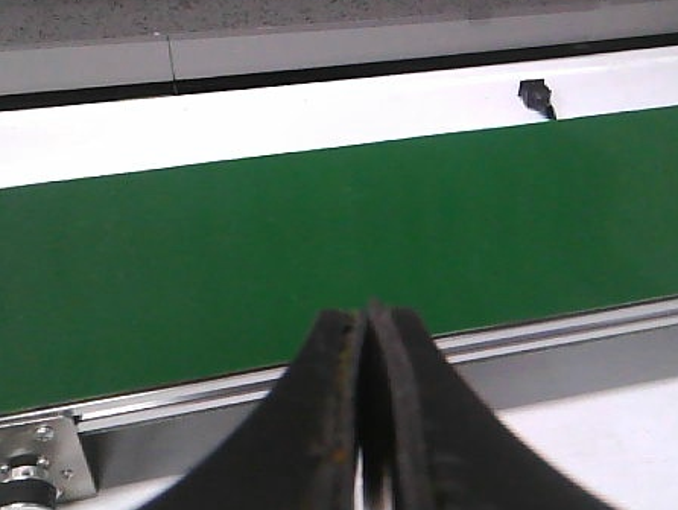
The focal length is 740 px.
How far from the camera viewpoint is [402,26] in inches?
23.81

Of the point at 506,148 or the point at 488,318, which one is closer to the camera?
the point at 488,318

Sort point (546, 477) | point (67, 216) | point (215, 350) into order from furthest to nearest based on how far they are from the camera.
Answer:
point (67, 216), point (215, 350), point (546, 477)

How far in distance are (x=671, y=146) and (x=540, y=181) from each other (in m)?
0.09

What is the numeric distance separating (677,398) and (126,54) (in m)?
0.46

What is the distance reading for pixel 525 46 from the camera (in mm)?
644

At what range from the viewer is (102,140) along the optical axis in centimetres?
56.4

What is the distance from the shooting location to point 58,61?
0.57 m

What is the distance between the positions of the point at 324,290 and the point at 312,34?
0.983ft

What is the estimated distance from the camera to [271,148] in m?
0.56

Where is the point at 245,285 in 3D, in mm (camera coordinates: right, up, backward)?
(-46, -15, -372)

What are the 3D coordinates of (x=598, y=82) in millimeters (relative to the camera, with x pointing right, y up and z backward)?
(222, 147, -623)

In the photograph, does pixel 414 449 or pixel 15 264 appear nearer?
pixel 414 449

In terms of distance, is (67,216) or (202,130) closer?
(67,216)

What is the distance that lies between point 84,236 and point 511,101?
0.36 meters

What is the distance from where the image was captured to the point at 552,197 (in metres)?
0.42

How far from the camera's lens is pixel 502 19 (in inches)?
24.30

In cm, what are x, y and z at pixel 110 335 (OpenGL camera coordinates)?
(-10.5, -3.6, -35.2)

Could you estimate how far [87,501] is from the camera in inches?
14.65

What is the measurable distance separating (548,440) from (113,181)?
0.899 feet

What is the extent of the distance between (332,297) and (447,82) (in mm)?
319

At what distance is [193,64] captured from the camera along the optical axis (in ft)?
1.96

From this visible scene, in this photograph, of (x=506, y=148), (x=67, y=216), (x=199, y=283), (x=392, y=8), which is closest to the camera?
(x=199, y=283)
